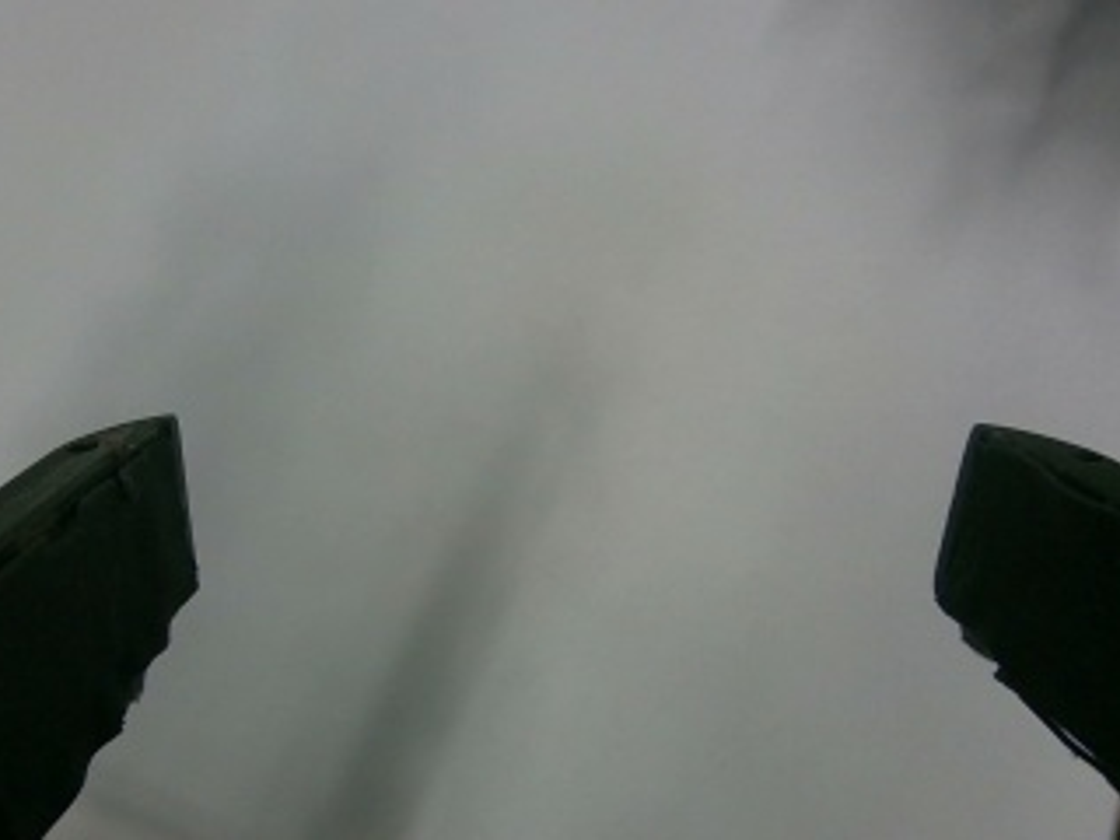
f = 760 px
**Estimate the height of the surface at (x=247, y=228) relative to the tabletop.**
Its height is 0.0 inches.

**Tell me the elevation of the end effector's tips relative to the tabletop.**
The tips are 3.8 inches up.

